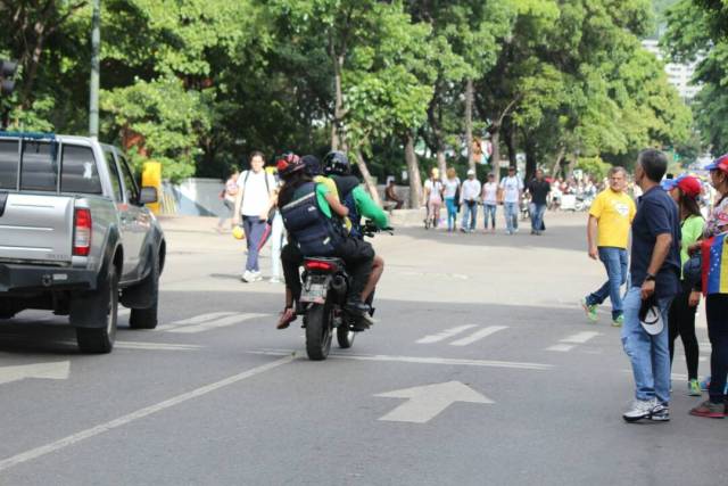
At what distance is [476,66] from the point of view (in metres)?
54.8

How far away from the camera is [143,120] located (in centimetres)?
4316

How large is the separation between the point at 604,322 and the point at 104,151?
20.1ft

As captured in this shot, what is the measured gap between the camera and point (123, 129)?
43844 millimetres

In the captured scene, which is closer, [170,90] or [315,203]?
[315,203]

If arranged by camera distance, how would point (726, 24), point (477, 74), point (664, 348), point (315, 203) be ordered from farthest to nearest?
point (477, 74)
point (726, 24)
point (315, 203)
point (664, 348)

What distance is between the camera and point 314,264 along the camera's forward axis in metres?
11.5

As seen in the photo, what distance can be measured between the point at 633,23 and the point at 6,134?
63.6 metres

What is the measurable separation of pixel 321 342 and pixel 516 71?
54.3 meters

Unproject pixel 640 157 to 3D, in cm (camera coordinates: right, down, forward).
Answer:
(169, -52, 909)

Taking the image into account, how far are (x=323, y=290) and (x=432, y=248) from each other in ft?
65.8

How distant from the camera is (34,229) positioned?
436 inches

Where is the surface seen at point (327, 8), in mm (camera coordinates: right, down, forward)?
(-973, -6167, 39281)

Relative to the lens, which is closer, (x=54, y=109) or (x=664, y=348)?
(x=664, y=348)

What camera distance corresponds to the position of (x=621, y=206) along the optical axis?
15680mm

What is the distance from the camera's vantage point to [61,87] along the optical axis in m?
39.0

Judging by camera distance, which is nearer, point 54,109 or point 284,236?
point 284,236

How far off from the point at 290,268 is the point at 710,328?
12.5ft

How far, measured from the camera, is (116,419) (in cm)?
859

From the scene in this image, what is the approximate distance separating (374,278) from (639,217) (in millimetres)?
3373

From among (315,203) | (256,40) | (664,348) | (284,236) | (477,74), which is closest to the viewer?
(664,348)

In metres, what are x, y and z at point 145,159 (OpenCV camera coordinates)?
(-6.16, -2.34, 41.97)

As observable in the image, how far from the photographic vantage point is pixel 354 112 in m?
42.6
